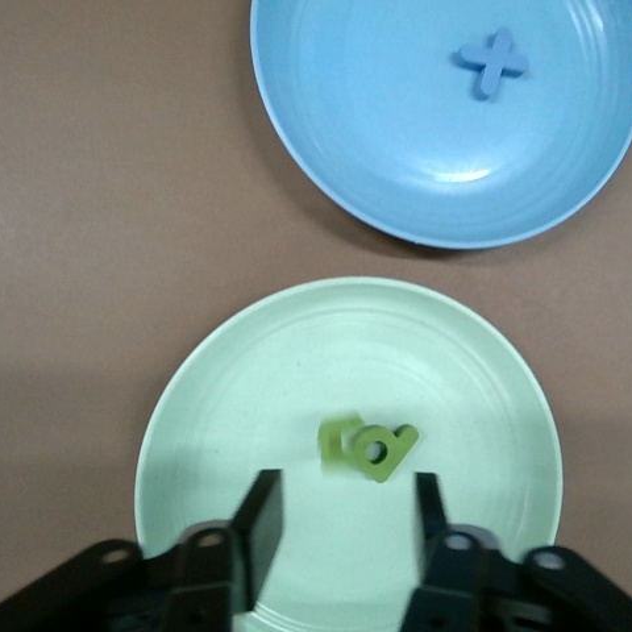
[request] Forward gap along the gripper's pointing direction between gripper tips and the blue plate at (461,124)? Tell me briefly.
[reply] 11.7 centimeters forward.
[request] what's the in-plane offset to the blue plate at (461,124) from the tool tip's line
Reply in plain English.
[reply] Needs 5.3 centimeters right and 15.6 centimeters up to point at the blue plate at (461,124).
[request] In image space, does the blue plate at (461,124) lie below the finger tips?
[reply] No.
